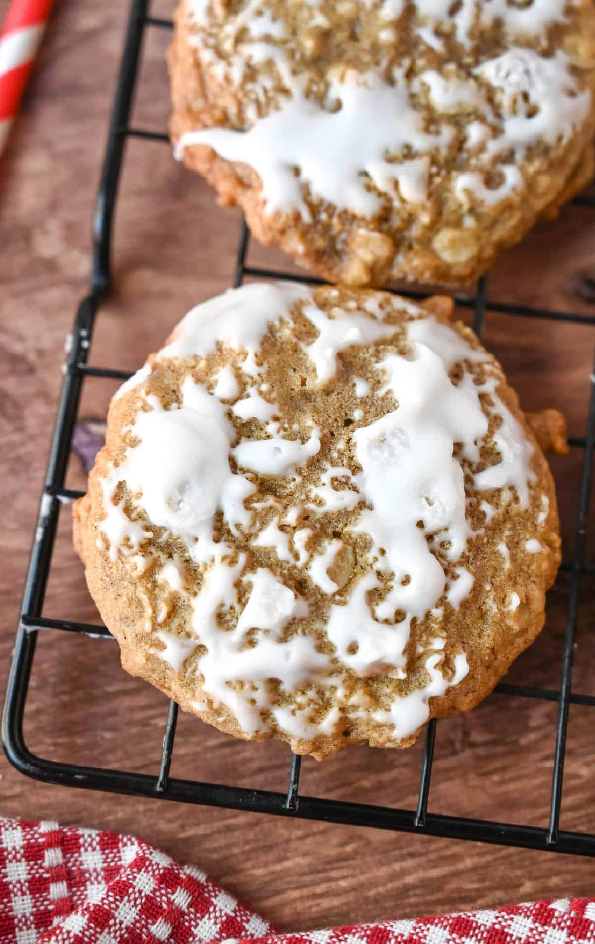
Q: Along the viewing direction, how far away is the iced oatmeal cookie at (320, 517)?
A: ~0.253 m
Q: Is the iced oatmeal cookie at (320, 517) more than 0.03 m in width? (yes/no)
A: Yes
